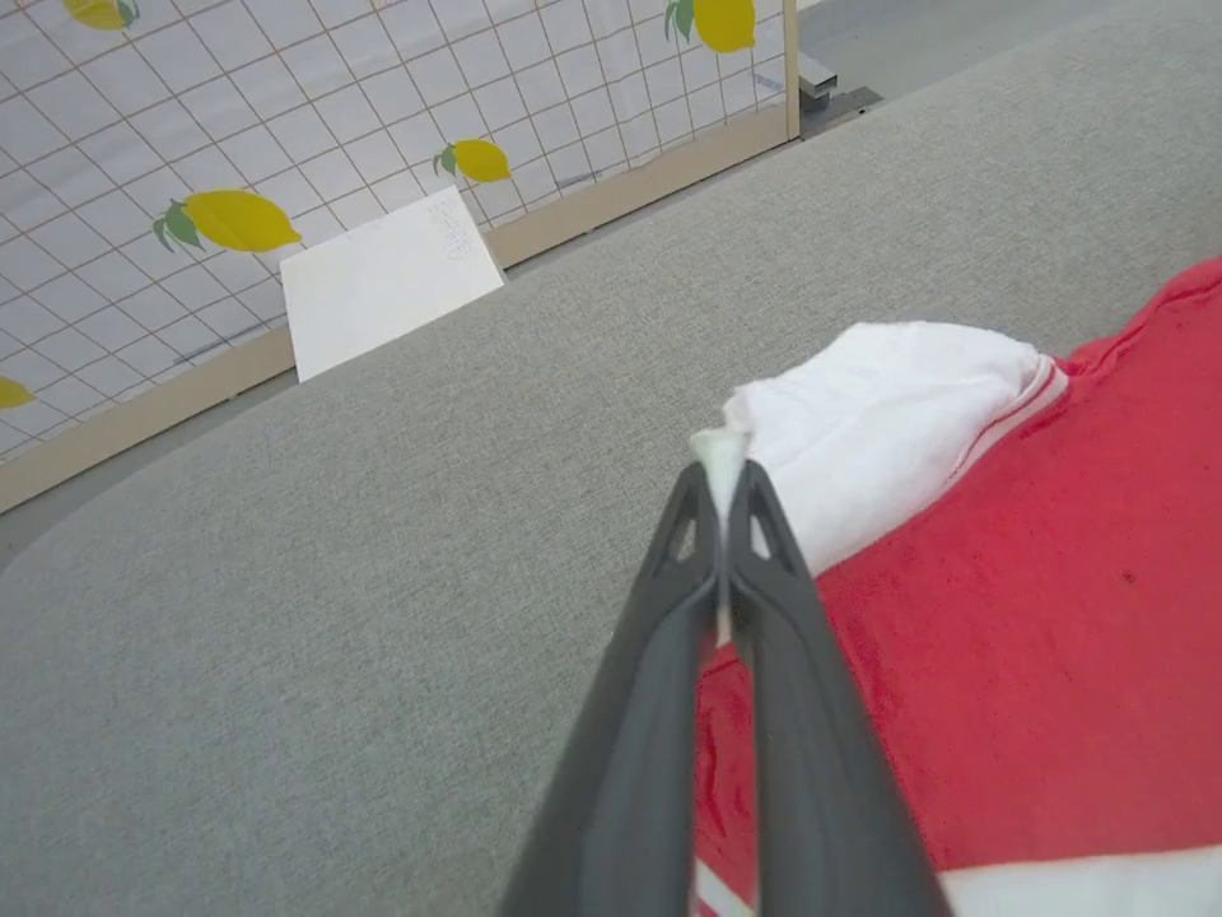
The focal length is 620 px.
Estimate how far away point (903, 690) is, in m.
0.182
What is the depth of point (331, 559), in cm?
24.2
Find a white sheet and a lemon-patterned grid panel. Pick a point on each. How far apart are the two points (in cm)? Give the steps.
White sheet: pixel (391, 274), depth ≈ 67.7 cm
Lemon-patterned grid panel: pixel (205, 166), depth ≈ 60.5 cm
Difference in the image plane ≈ 18.4 cm
Depth difference = 67.7 - 60.5 = 7.2 cm
Total distance = √(difference in the image plane² + depth difference²) = √(18.4² + 7.2²) = 19.8 cm
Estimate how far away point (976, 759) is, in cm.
17.1
